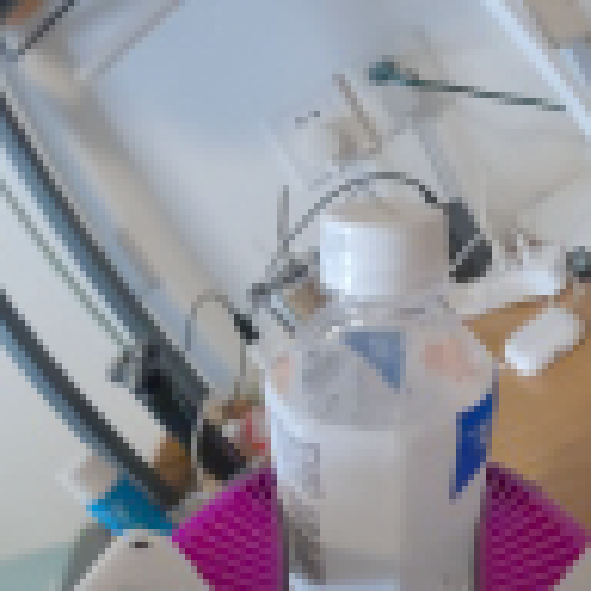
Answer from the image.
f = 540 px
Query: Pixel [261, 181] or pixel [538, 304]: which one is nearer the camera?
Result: Pixel [538, 304] is closer.
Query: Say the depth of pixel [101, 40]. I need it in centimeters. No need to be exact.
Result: The camera is 56 centimeters from pixel [101, 40].
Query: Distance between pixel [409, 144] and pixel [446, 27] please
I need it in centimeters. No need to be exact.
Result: Best guess: 14 centimeters.
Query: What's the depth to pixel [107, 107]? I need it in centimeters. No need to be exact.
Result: Approximately 59 centimeters.
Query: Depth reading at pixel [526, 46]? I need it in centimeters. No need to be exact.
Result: That's 44 centimeters.
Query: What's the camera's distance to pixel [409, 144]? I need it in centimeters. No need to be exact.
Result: 56 centimeters or so.
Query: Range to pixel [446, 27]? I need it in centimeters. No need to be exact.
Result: Maybe 50 centimeters.
